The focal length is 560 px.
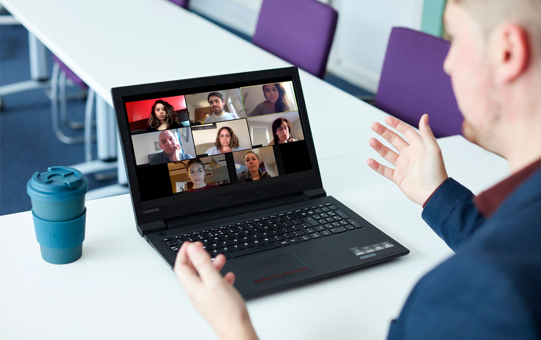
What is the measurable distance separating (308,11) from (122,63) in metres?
0.82

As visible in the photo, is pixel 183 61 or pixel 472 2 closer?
pixel 472 2

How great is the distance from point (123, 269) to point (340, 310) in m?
0.40

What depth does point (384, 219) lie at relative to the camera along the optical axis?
1.23 metres

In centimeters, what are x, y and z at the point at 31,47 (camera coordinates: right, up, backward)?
(-149, 76, -349)

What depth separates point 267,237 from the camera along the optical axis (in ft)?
3.58

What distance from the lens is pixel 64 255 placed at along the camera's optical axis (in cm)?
101

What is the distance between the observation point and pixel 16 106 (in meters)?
3.60

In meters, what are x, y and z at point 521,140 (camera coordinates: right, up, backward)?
(0.28, 0.03, -0.62)

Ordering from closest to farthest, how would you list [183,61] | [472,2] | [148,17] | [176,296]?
1. [472,2]
2. [176,296]
3. [183,61]
4. [148,17]

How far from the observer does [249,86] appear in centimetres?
121

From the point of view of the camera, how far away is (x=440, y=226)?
1.04 m

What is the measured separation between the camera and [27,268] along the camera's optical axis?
1.01 metres

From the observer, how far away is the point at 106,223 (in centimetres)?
117

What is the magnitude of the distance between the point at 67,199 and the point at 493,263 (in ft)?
2.39

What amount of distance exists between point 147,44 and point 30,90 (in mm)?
1974

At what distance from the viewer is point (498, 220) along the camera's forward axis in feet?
1.78

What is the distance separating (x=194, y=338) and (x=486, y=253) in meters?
0.52

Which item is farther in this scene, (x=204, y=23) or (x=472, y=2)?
(x=204, y=23)

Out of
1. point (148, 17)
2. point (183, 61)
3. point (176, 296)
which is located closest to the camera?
point (176, 296)

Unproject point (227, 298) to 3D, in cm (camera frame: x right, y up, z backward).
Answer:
(-6, -17, -74)

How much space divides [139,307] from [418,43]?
1443mm
